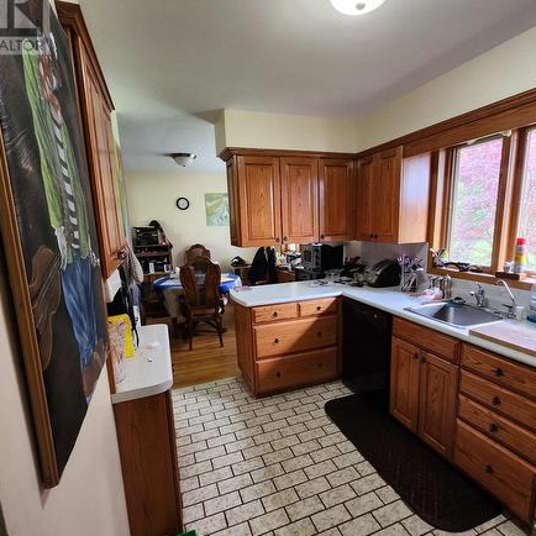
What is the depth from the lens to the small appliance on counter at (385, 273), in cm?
297.6
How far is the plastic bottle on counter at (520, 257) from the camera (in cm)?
206.2
